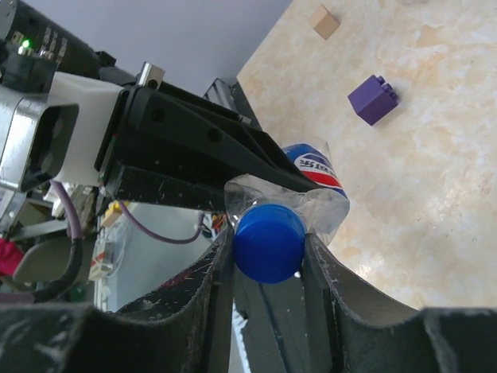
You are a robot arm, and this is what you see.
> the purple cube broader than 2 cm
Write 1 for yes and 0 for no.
1
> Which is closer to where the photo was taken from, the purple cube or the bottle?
The bottle
